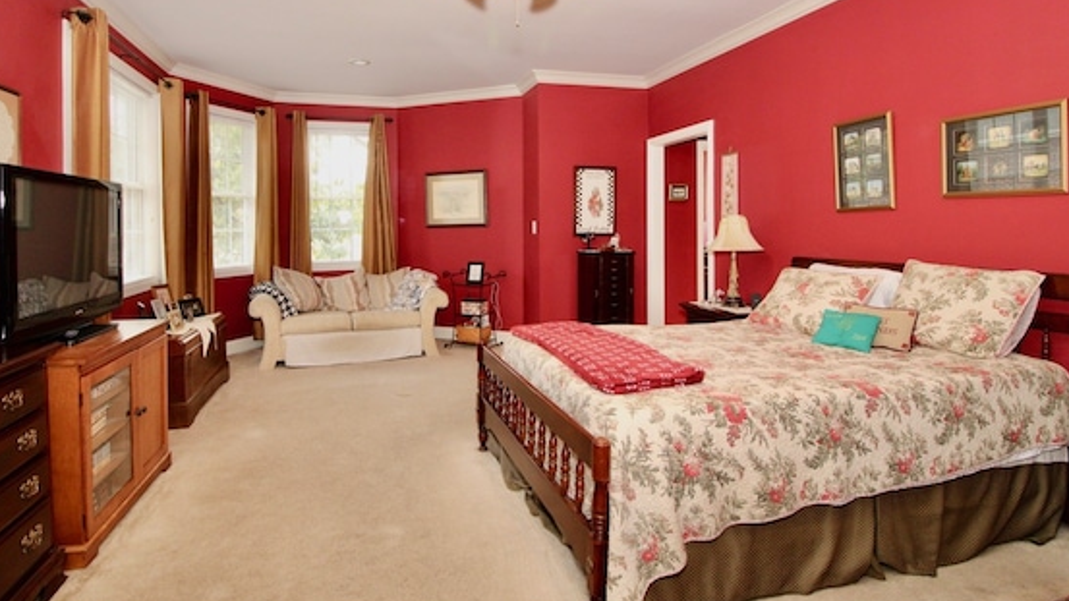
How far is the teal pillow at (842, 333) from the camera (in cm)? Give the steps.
Endpoints: (818, 324), (876, 335)
True size ≈ 27.4 cm
Size in the image = √((876 - 818)² + (335 - 324)²) = 59 px
Focal length ≈ 590 px
Depth = focal length × true size / size in the image = 590 × 27.4 / 59 = 274.0 cm
